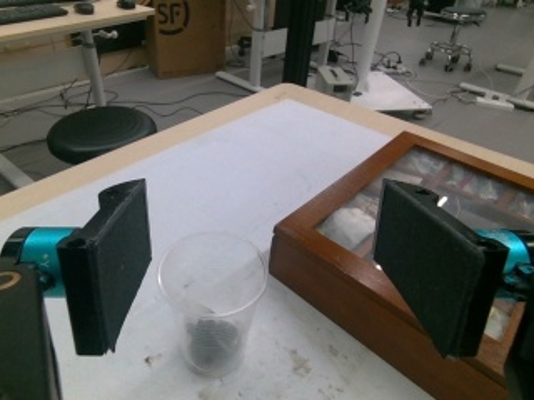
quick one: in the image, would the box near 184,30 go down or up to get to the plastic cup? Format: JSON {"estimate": "down"}
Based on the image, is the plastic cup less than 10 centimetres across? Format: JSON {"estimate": true}
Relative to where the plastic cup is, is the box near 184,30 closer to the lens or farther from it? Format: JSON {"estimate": "farther"}
